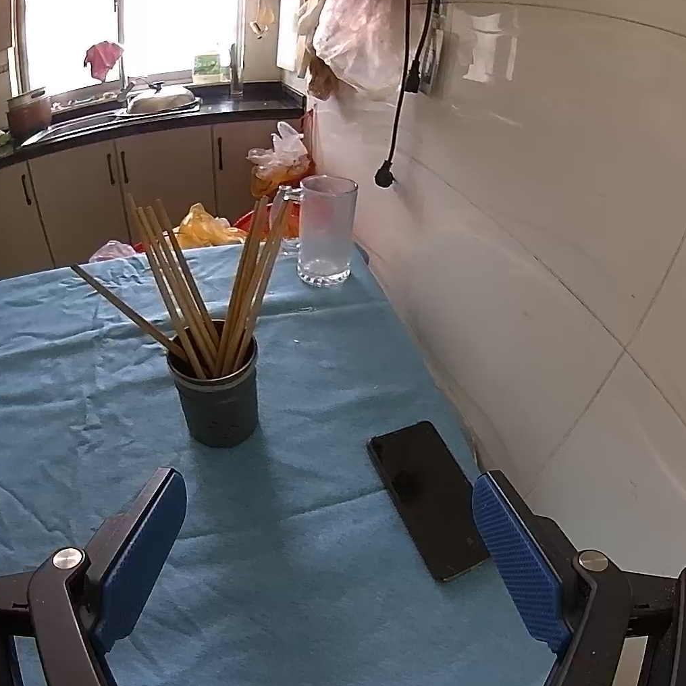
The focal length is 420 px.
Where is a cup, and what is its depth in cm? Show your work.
Location: (327, 223)
Opposite edges: (300, 229), (352, 232)
Span in pixels = √((352 - 300)² + (232 - 229)²) = 52 px
Physical span ≈ 7.4 cm
Depth = focal length · physical span / span in pixels = 420 · 7.4 / 52 = 59.8 cm
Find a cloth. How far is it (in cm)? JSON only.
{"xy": [296, 635], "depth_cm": 27.0}
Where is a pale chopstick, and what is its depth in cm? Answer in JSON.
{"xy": [142, 324], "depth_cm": 31.5}
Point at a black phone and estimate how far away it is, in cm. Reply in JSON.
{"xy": [428, 485], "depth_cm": 37.3}
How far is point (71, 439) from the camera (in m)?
0.376
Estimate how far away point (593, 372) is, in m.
0.367
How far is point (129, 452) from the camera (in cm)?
37.7
